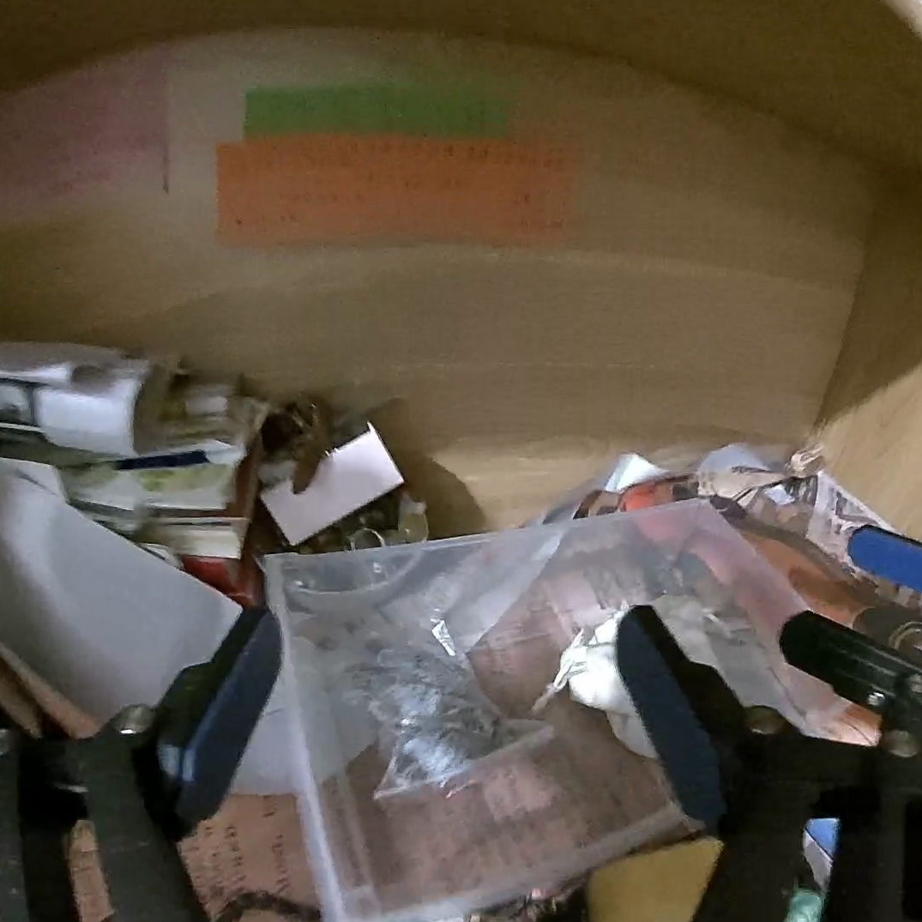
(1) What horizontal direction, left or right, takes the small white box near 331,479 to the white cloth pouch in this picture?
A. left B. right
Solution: B
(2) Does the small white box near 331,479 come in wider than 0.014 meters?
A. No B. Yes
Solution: B
